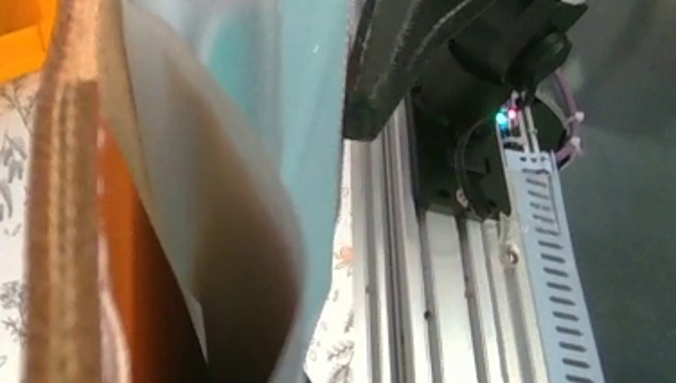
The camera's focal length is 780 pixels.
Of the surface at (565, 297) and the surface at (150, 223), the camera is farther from the surface at (565, 297).
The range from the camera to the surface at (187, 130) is 6.4 cm.
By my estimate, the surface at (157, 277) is 6.5 cm from the camera.
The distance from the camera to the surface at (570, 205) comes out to 62.4 cm.
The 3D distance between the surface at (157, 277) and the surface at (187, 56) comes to 1.9 cm.
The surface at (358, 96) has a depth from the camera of 12.9 cm.
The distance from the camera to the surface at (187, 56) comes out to 6.3 cm.
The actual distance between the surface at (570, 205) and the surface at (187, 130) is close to 59.0 cm.
